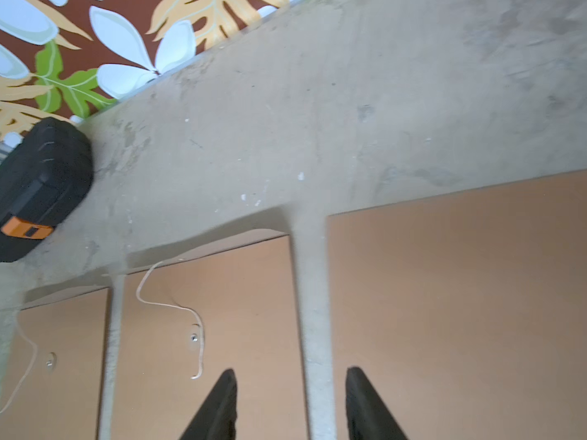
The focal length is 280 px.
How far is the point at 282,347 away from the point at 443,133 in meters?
0.222

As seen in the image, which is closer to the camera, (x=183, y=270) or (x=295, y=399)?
(x=295, y=399)

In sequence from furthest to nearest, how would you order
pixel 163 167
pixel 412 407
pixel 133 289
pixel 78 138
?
pixel 78 138 → pixel 163 167 → pixel 133 289 → pixel 412 407

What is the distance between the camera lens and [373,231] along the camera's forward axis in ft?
0.796

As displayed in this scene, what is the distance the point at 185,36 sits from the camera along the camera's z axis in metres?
0.438

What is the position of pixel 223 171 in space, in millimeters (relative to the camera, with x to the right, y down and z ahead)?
(-85, -54, 340)

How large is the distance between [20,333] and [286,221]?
1.593 ft

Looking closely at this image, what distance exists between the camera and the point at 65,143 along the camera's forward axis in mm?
443

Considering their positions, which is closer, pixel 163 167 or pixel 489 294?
pixel 489 294

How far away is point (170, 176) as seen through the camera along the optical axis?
14.99 inches

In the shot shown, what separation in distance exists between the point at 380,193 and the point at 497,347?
0.438ft

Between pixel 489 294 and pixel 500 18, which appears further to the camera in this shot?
pixel 500 18

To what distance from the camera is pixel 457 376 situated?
190mm

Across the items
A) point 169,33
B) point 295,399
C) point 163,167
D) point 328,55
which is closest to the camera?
point 295,399

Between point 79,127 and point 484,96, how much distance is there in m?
0.661

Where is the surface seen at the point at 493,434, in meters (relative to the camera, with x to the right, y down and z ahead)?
(0.126, 0.127, 0.175)

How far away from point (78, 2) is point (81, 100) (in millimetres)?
203

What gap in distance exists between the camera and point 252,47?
0.379 meters

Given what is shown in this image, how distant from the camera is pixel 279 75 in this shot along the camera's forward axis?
0.344m

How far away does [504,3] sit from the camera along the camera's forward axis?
0.819 ft

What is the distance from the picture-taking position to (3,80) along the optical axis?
48.9cm

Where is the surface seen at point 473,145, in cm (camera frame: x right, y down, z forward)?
(14.5, -5.6, 22.8)

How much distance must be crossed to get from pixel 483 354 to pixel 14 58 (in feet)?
2.365
